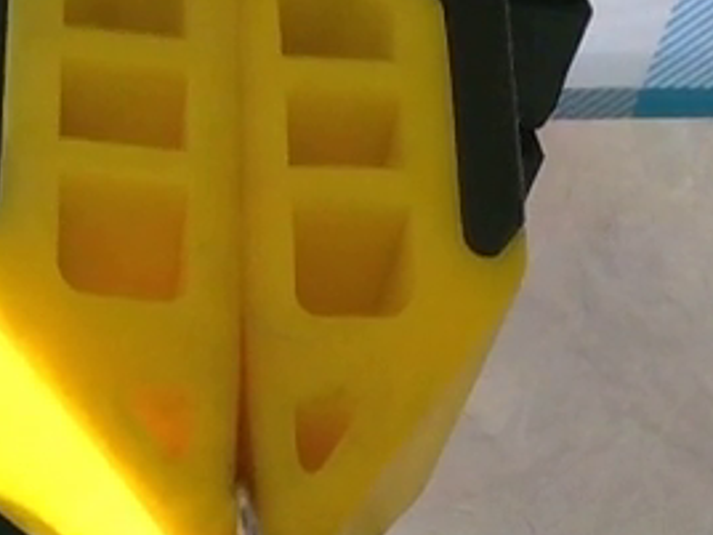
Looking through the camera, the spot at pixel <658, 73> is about 86.2 centimeters away.
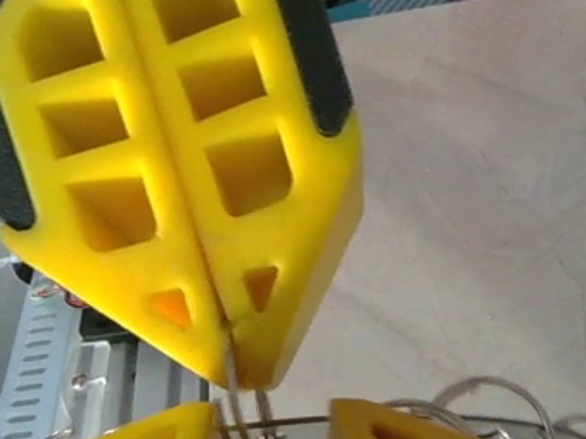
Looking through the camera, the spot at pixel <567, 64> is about 58.6 centimeters away.
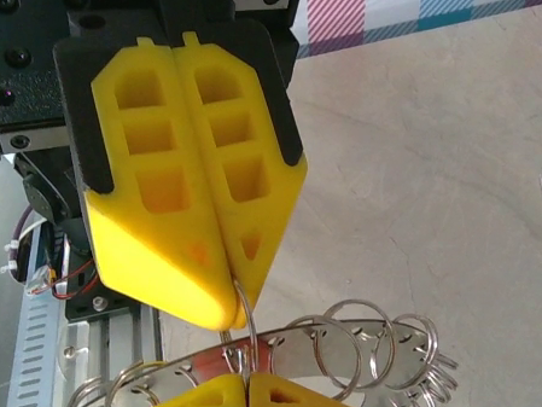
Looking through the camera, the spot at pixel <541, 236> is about 44.6 centimeters away.
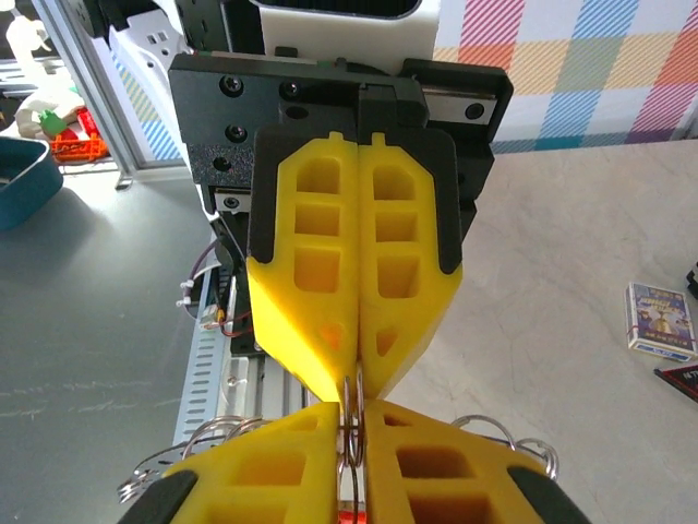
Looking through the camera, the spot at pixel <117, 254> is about 60.7 centimeters away.
